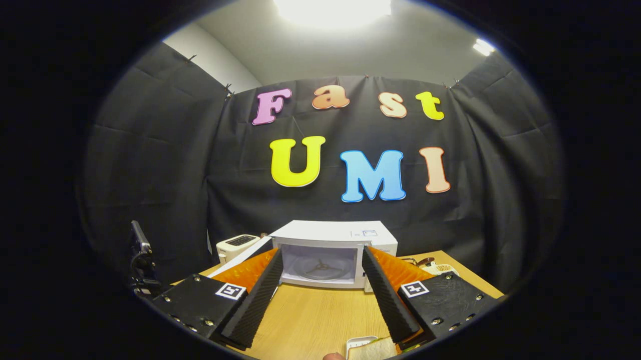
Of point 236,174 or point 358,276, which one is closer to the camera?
point 358,276

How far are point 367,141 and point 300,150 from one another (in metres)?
0.367

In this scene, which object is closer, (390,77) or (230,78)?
(390,77)

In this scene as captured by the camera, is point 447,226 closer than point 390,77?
Yes

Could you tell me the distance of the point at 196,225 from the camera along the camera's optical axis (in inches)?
30.22

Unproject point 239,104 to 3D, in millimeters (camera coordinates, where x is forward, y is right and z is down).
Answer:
(953, -623, -671)

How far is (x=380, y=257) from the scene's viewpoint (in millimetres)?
123

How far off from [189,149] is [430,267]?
5.010ft

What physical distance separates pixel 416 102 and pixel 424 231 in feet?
2.982

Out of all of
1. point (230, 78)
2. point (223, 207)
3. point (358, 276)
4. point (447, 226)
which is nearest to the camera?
point (358, 276)

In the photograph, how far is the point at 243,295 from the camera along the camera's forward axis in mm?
60

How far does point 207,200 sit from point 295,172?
2.067 ft

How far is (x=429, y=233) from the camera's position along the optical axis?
69.1 centimetres

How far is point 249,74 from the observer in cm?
171.8

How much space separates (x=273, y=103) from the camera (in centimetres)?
91.3

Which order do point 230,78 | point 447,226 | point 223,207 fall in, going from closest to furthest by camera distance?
point 447,226, point 223,207, point 230,78

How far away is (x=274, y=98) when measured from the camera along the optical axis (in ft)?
3.056

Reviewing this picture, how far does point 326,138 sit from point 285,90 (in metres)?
0.529

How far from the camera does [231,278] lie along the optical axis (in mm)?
81

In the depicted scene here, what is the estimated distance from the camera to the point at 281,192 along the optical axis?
83.4 cm

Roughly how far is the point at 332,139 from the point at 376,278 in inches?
32.17

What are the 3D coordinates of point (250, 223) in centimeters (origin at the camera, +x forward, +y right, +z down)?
(83.7, -41.3, 26.4)

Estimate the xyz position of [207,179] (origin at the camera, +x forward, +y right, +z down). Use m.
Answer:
(0.878, -0.771, -0.033)
